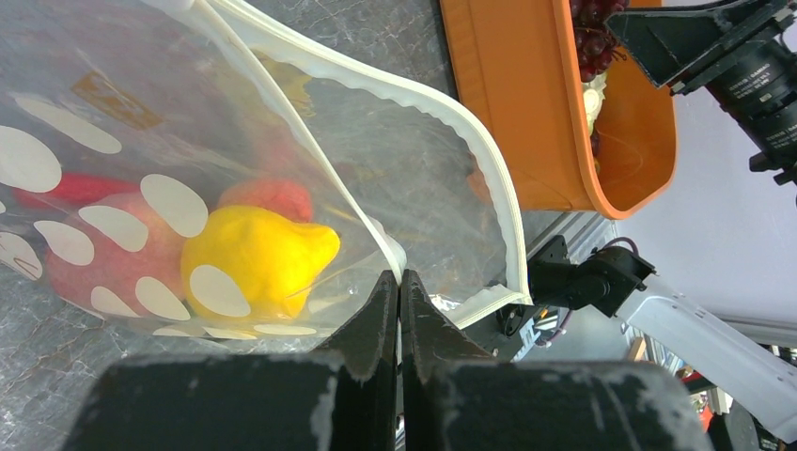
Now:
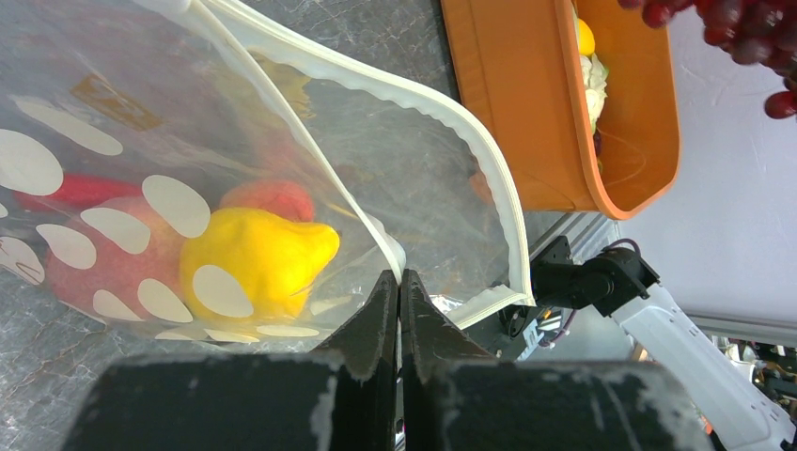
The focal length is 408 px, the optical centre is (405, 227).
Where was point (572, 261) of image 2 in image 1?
[569, 261]
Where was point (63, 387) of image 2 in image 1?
[60, 383]
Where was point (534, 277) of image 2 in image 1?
[531, 276]
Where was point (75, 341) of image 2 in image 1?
[72, 337]
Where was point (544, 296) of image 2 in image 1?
[541, 296]
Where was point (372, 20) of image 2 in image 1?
[371, 18]
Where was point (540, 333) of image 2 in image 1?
[537, 332]
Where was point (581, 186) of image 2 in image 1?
[578, 186]
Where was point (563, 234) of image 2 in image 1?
[560, 233]
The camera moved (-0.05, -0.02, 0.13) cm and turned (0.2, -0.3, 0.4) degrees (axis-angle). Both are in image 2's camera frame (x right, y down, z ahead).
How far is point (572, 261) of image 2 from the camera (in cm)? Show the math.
In image 1: (569, 261)
Lens distortion: small
With the camera's turn undone = (569, 261) rotated by (-0.2, 0.3, -0.4) degrees = (572, 261)
Shift in x = 572 − 572 = 0 px, too small to triangulate
Depth by eye ≈ 66.4 cm
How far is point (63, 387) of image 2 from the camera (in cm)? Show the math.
In image 1: (60, 383)
Lens distortion: small
With the camera's turn undone = (60, 383) rotated by (-0.2, 0.3, -0.4) degrees = (64, 386)
Shift in x = 64 − 63 = 1 px, too small to triangulate
Depth by eye ≈ 25.5 cm
